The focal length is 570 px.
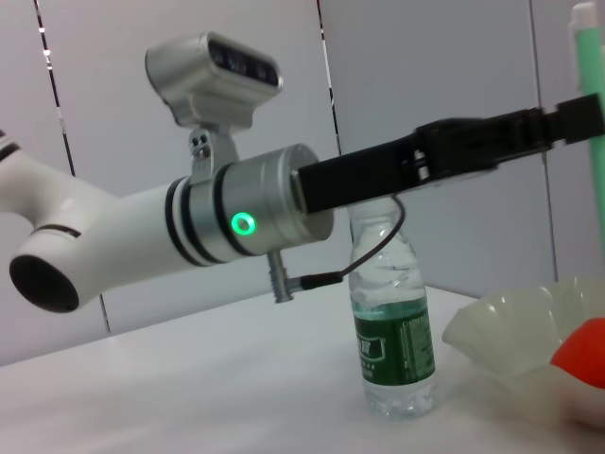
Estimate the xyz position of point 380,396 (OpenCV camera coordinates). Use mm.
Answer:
(56, 132, 452)

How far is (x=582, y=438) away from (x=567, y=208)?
251mm

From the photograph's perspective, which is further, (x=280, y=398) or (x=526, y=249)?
(x=526, y=249)

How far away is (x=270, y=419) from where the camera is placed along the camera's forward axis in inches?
19.04

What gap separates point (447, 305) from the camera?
70.9cm

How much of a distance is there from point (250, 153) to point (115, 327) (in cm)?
32.2

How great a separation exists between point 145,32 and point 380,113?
1.140 feet

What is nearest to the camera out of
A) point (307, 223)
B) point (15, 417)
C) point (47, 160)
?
point (307, 223)

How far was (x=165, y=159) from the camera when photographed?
829mm

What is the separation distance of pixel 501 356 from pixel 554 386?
121 millimetres

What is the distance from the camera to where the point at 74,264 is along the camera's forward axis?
1.247 ft

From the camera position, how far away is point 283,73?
2.912 feet

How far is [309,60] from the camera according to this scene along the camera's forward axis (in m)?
0.903

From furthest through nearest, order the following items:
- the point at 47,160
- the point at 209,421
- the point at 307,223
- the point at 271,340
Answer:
1. the point at 47,160
2. the point at 271,340
3. the point at 209,421
4. the point at 307,223

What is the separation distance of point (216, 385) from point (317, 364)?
10.3cm

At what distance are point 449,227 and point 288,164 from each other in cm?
44.9

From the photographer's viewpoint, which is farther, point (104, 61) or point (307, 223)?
point (104, 61)

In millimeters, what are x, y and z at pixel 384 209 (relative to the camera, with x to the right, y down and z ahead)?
(57, -14, 434)

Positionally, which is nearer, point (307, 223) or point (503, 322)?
point (307, 223)

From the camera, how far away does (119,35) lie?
791mm

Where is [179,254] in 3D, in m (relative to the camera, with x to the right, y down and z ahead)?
(-0.082, 0.017, 0.364)

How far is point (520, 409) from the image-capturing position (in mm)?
426

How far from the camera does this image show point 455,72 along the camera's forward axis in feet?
2.184
